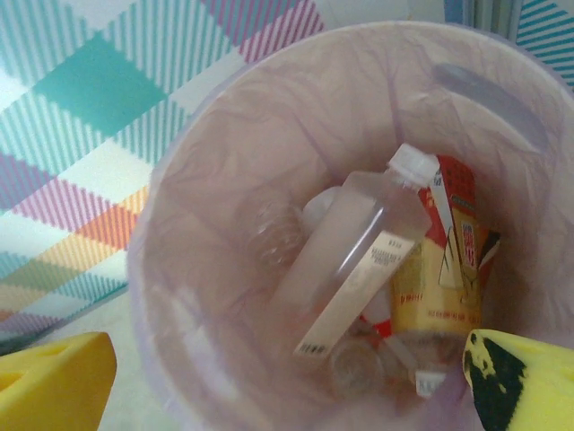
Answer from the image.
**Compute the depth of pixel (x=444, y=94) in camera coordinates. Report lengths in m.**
0.245 metres.

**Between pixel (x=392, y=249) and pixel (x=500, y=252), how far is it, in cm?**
13.0 centimetres.

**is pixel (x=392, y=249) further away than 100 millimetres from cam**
Yep.

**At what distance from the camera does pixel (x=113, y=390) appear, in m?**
0.586 metres.

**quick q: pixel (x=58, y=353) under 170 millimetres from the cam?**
Yep.

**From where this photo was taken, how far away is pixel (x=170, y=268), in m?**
0.250 metres.

